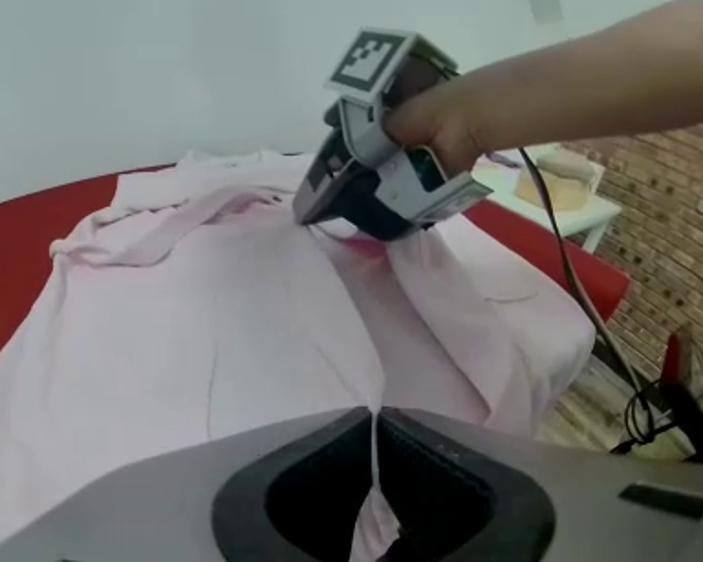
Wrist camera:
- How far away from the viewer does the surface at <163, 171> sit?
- It's 20.1 inches away.
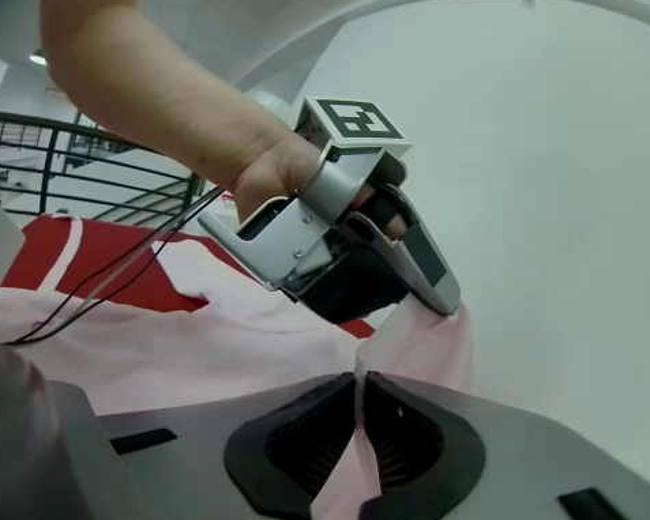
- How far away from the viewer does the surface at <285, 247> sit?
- It's 4.3 inches away.
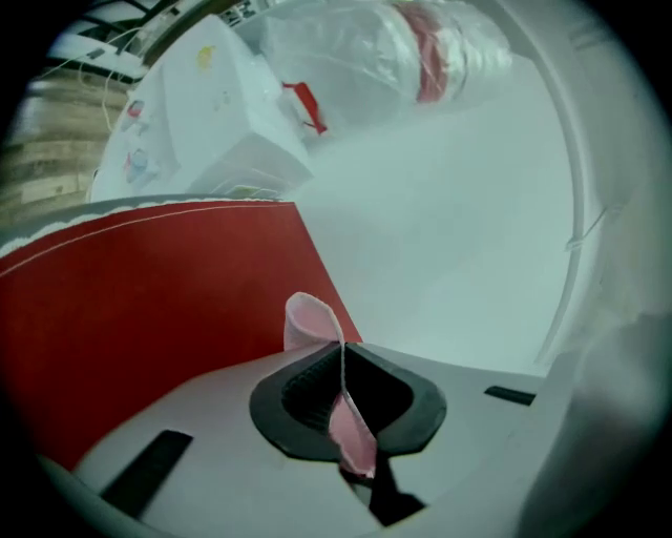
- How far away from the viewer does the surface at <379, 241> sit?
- It's 16.9 inches away.
